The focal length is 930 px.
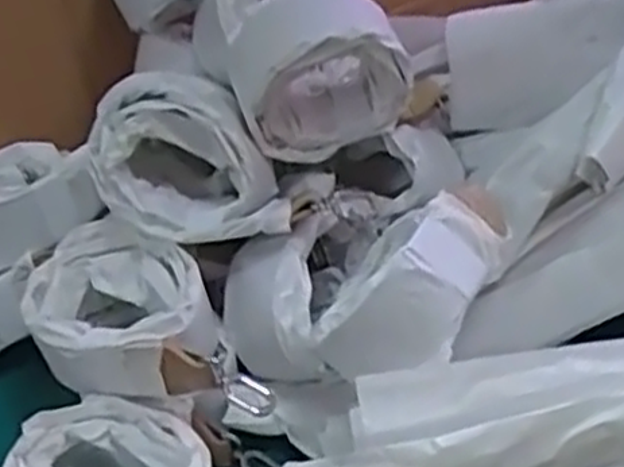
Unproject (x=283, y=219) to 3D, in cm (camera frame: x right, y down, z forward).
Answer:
(-1.6, -0.8, 50.9)

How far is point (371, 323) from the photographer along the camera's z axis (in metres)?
0.464

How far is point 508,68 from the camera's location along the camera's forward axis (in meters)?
0.593

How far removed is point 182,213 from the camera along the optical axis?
0.530m

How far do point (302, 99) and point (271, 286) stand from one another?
4.45 inches

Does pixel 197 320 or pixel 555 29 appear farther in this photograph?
pixel 555 29

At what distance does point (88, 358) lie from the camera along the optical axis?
1.597 feet

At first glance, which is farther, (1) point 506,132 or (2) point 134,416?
(1) point 506,132

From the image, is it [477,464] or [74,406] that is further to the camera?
[74,406]

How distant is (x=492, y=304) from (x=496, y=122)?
0.438ft

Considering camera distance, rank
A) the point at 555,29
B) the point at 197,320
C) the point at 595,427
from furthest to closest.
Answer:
the point at 555,29
the point at 197,320
the point at 595,427

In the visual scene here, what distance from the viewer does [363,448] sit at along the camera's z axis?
434 mm

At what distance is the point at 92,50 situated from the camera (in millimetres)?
673

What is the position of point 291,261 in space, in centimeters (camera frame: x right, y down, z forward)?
(-1.1, 1.5, 51.2)

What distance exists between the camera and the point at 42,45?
65.3 centimetres

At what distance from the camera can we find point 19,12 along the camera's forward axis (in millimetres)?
609

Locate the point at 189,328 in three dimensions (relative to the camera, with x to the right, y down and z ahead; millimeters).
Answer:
(-65, 50, 488)

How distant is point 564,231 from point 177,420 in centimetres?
23.6

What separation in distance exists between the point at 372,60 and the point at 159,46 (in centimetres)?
17.2

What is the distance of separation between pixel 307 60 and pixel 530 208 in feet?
0.473

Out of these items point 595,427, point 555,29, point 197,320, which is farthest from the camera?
point 555,29

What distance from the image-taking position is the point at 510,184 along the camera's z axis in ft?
1.720
